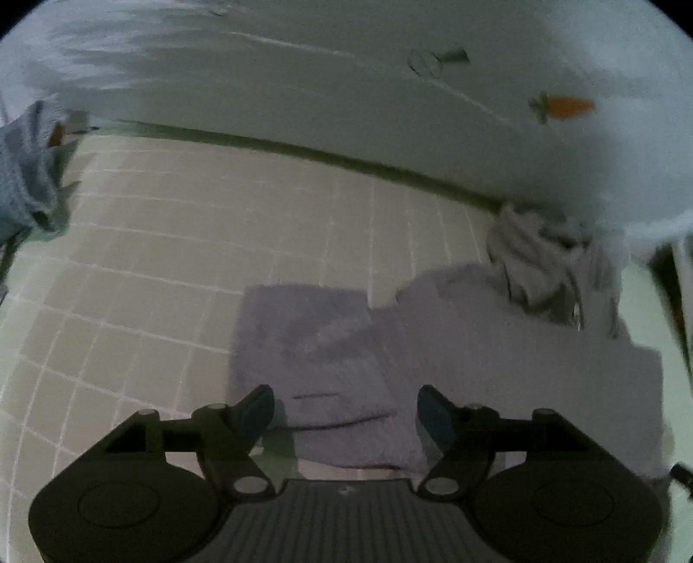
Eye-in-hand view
1. For my depth test, please say which of pixel <326, 221> and pixel <294, 305> is the farther object. Answer in a sentence.
In terms of distance to the camera, between pixel <326, 221> and pixel <294, 305> the larger belongs to pixel <326, 221>.
2. Estimate depth: pixel <217, 303>. (in centimeters) Answer in a sentence.
From the lens, pixel <217, 303> is about 20.9 centimetres away.
3. What is the distance between the camera and pixel <175, 109> in centimeters? Answer in a sentence.
From the look of it, pixel <175, 109> is 27.5 centimetres from the camera.
4. Measure the straight-line distance from pixel <294, 305> to pixel <326, 221>. (in centimeters) Answer in a sentence.
A string stretched from pixel <294, 305> to pixel <326, 221> would measure 9.6 centimetres.
5. Along the viewing direction, how far away is pixel <229, 215> in centimeters? Answer in a sentence.
From where the picture was taken, pixel <229, 215> is about 25.6 centimetres away.
6. How far away does pixel <599, 383> sit from the point where this was shot in centimeters? Answer in a sentence.
From where the picture was taken, pixel <599, 383> is about 22.8 centimetres away.
7. Tell me the distance between pixel <229, 215> and pixel <183, 187>. (in centimeters) Answer in a sentence.
The direct distance between pixel <229, 215> and pixel <183, 187> works out to 6.8 centimetres.
8. Give me the depth of pixel <183, 187>. (in centimeters) Answer in a sentence.
From where the picture was taken, pixel <183, 187> is about 26.6 centimetres away.
